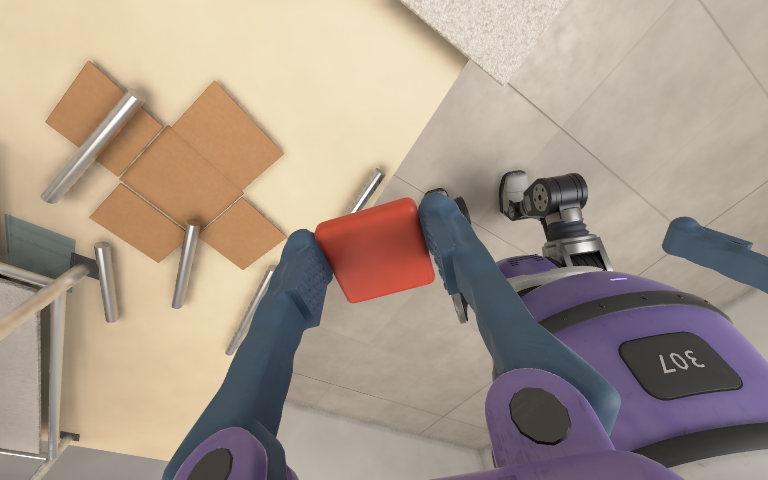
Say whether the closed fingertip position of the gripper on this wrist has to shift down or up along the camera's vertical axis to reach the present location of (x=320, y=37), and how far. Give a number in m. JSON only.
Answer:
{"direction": "up", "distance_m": 0.231}

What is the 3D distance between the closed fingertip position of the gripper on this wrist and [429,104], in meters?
0.296

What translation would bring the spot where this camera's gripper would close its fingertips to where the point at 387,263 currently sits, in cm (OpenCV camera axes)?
(0.7, 1.1, -0.2)

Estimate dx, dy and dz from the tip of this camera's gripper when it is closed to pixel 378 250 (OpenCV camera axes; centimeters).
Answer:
(0.3, 0.5, -0.6)

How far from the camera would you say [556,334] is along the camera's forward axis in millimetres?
474

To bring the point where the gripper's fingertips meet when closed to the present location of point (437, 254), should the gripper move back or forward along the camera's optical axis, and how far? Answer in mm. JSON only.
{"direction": "back", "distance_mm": 36}

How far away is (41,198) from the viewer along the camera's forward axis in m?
0.387

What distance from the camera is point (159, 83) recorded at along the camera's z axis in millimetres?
340

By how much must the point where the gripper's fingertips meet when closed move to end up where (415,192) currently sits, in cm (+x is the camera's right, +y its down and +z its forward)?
(14.2, -20.6, 109.2)

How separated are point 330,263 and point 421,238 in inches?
1.73

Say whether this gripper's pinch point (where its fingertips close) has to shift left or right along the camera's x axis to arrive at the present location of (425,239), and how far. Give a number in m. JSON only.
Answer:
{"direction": "right", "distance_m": 0.024}

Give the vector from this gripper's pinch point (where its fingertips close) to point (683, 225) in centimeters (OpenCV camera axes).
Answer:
(22.0, -1.0, 6.6)

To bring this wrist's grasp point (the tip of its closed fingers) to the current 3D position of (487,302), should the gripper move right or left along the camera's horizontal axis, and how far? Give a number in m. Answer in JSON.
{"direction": "right", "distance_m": 0.033}

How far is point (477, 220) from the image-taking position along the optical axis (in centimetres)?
131.7

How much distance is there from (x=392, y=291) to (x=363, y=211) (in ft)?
0.147

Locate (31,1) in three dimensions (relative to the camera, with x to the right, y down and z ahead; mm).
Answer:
(-370, -250, 296)

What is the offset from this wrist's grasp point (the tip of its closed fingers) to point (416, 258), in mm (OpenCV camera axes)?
(21, 9, -3)

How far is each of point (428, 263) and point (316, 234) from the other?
0.178ft

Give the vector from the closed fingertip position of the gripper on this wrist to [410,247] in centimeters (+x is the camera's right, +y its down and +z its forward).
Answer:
(1.7, 0.4, -0.6)

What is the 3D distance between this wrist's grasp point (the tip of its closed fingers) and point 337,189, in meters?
0.303
